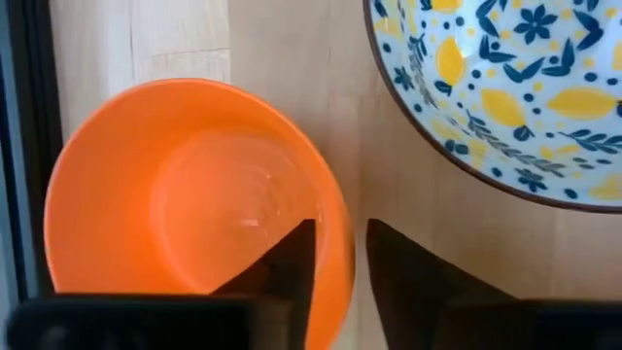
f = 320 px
Query: Given 11 inches, is the orange mini bowl at (185, 185) nearer the camera than that? True or false?
Result: true
Query: Tell me if the spot at pixel (465, 77) is beyond 3 inches from the camera. True or false?
Result: true
Query: Which is further off, the spot at pixel (491, 122) or the spot at pixel (354, 196)?
Result: the spot at pixel (354, 196)
Query: Which one's nearer, the spot at pixel (363, 49) or the floral bowl at (505, 87)?
Result: the floral bowl at (505, 87)
Query: Identify the one closer to the camera: the spot at pixel (184, 278) or the spot at pixel (52, 260).
Result: the spot at pixel (52, 260)
Query: From this vantage point, how far off is the spot at pixel (472, 34)?
Result: ~4.7 inches
Query: For the log: distance between the floral bowl at (505, 87) and the spot at pixel (184, 278)?
Result: ~6.3 inches
